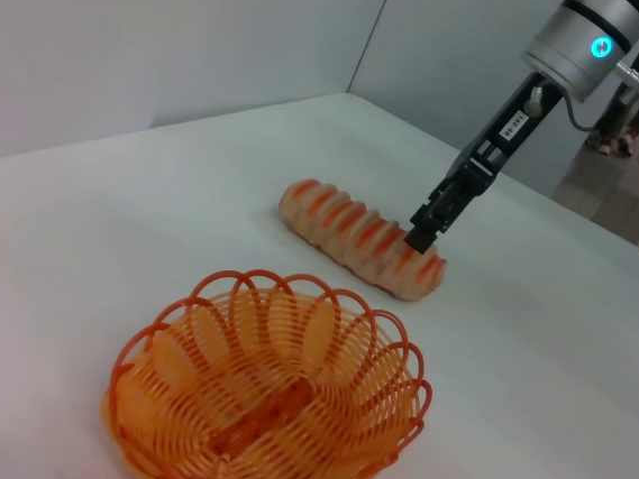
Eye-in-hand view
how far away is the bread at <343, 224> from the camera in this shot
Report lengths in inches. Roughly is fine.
Estimated at 20 inches.
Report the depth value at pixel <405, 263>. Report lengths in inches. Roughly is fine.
The camera is 20 inches from pixel <405, 263>.
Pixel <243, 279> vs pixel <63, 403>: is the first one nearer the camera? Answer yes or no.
no
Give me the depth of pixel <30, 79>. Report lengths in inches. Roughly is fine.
Depth: 18 inches.
